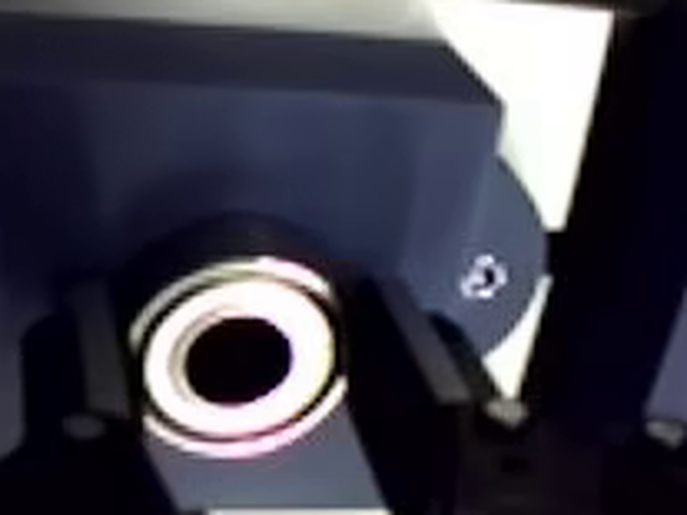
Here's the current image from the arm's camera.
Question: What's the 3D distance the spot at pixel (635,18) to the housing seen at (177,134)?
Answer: 0.085 meters

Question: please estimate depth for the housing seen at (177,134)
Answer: 0.170 meters

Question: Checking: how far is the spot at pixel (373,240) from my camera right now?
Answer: 0.187 meters

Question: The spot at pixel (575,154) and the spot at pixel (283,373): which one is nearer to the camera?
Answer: The spot at pixel (283,373)

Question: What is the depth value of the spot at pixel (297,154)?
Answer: 0.177 meters

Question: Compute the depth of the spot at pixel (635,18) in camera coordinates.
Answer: 0.208 meters

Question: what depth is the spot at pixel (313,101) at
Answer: 0.174 meters

